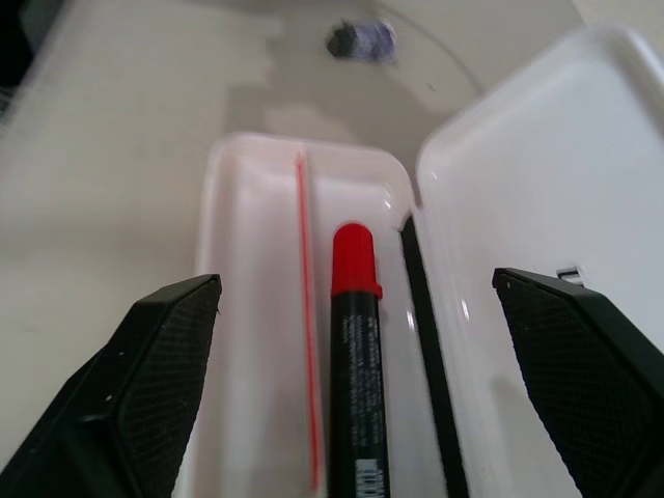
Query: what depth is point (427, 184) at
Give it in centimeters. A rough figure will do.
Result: 20
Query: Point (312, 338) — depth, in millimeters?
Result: 159
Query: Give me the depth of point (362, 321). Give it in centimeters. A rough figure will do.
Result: 15
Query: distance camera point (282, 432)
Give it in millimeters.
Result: 143
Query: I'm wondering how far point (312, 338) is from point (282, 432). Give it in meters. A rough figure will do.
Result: 0.04
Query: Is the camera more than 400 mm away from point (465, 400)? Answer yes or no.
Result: no
